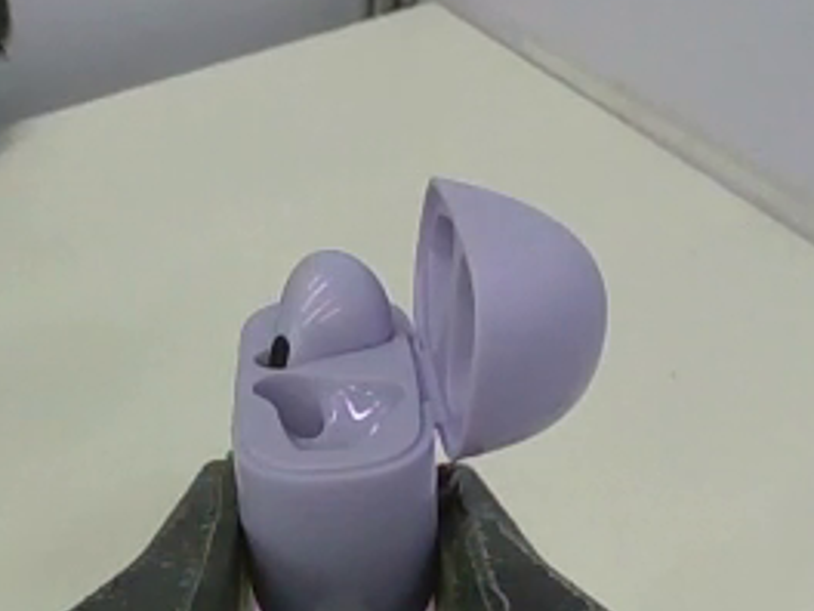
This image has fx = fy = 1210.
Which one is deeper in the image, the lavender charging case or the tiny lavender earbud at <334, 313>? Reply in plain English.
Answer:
The tiny lavender earbud, it's more distant.
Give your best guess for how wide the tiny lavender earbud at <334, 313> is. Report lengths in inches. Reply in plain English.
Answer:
Around 0.5 inches, I'd say.
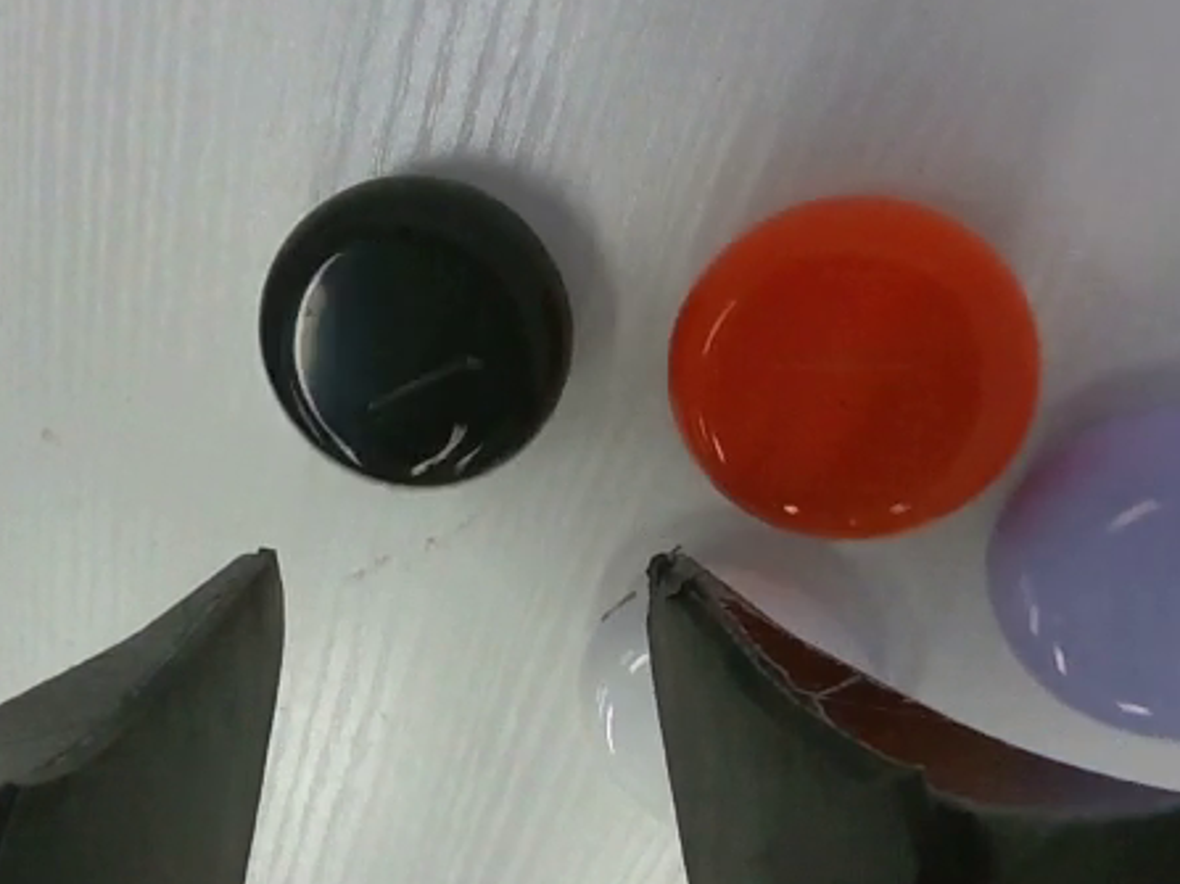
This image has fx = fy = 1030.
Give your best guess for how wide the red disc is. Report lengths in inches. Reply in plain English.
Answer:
Around 1.9 inches, I'd say.
